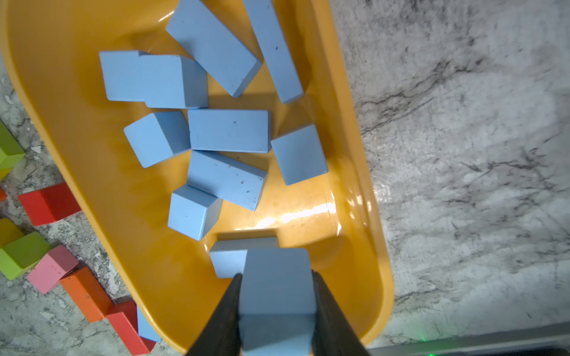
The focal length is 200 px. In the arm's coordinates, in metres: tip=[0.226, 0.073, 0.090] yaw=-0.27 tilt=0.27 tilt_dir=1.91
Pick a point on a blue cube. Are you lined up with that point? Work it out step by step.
Blue cube: at (297, 149)
Where the gripper would land: (279, 286)
Gap right in the picture ≈ 0.004 m
Gap up in the picture ≈ 0.055 m
Picture right, in the arm's axes = (cos(yaw), sin(yaw)) = (cos(-0.27), sin(-0.27)) = (0.964, -0.267)
Picture up, in the arm's axes = (-sin(yaw), cos(yaw)) = (0.267, 0.964)
Move = gap right × picture right + gap up × picture up = 0.004 × (0.964, -0.267) + 0.055 × (0.267, 0.964) = (0.019, 0.052) m
Goal = tip + move = (0.226, 0.073) + (0.019, 0.052) = (0.245, 0.125) m
Distance to move = √(0.019² + 0.052²) = 0.055 m
Lined up (within 0.02 m)? 0.055 ≥ 0.02, so no
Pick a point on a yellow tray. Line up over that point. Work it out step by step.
Yellow tray: at (321, 213)
Where the gripper would land: (279, 286)
Gap right in the picture ≈ 0.023 m
Gap up in the picture ≈ 0.002 m
Picture right, in the arm's axes = (cos(yaw), sin(yaw)) = (cos(-0.27), sin(-0.27)) = (0.964, -0.267)
Picture up, in the arm's axes = (-sin(yaw), cos(yaw)) = (0.267, 0.964)
Move = gap right × picture right + gap up × picture up = 0.023 × (0.964, -0.267) + 0.002 × (0.267, 0.964) = (0.023, -0.004) m
Goal = tip + move = (0.226, 0.073) + (0.023, -0.004) = (0.249, 0.069) m
Distance to move = √(0.023² + (-0.004)²) = 0.023 m
Lined up before moving (within 0.02 m)? 0.023 ≥ 0.02, so no
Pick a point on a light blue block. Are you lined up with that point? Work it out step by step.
Light blue block: at (222, 130)
Where the gripper would land: (279, 286)
Gap right in the picture ≈ -0.051 m
Gap up in the picture ≈ 0.065 m
Picture right, in the arm's axes = (cos(yaw), sin(yaw)) = (cos(-0.27), sin(-0.27)) = (0.964, -0.267)
Picture up, in the arm's axes = (-sin(yaw), cos(yaw)) = (0.267, 0.964)
Move = gap right × picture right + gap up × picture up = -0.051 × (0.964, -0.267) + 0.065 × (0.267, 0.964) = (-0.032, 0.076) m
Goal = tip + move = (0.226, 0.073) + (-0.032, 0.076) = (0.194, 0.149) m
Distance to move = √((-0.032)² + 0.076²) = 0.082 m
Lined up (within 0.02 m)? 0.082 ≥ 0.02, so no
